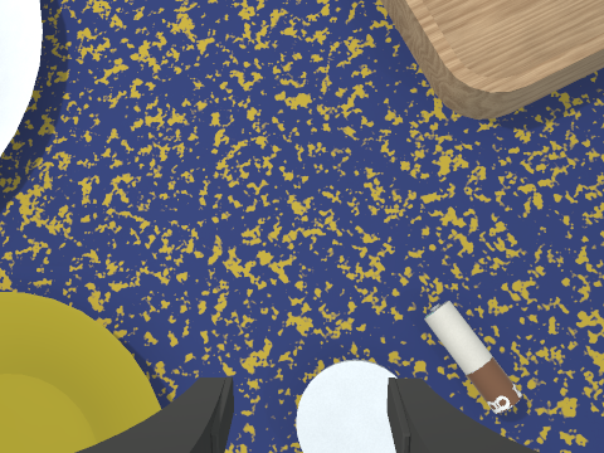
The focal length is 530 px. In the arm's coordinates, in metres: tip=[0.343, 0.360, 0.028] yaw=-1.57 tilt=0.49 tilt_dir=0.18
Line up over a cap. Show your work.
Cap: at (346, 410)
Going straight down, the gripper lands at: (331, 369)
Gap right in the image ≈ 0.006 m
Gap up in the image ≈ -0.017 m
Image right, in the arm's axes = (cos(yaw), sin(yaw)) = (cos(-1.57), sin(-1.57)) = (0.001, -1.000)
Image up, in the arm's axes = (-sin(yaw), cos(yaw)) = (1.000, 0.001)
Move = gap right · image right + gap up · image up = 0.006 · (0.001, -1.000) + (-0.017) · (1.000, 0.001) = (-0.017, -0.006) m
Target = tip + move = (0.343, 0.360) + (-0.017, -0.006) = (0.326, 0.354) m
Distance to move = √((-0.017)² + (-0.006)²) = 0.018 m
Lined up to begin with (within 0.02 m)? 0.018 < 0.02, so yes
